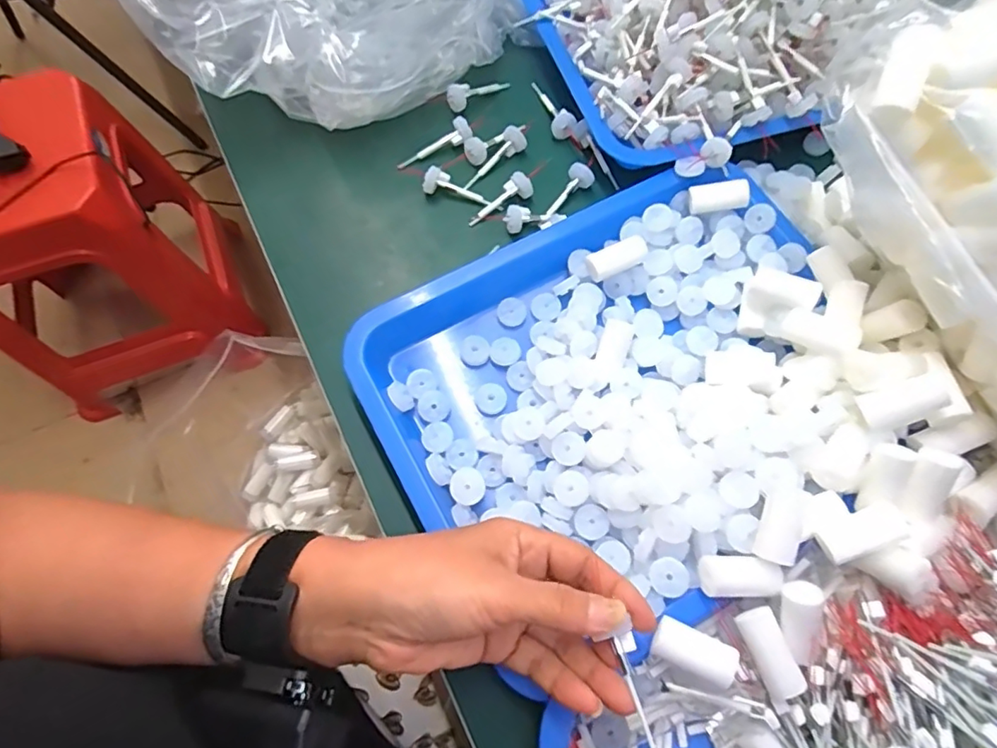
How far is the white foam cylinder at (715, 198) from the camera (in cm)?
40.3
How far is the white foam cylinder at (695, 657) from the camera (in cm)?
29.0
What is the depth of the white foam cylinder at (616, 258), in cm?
39.4
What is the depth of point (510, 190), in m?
0.428
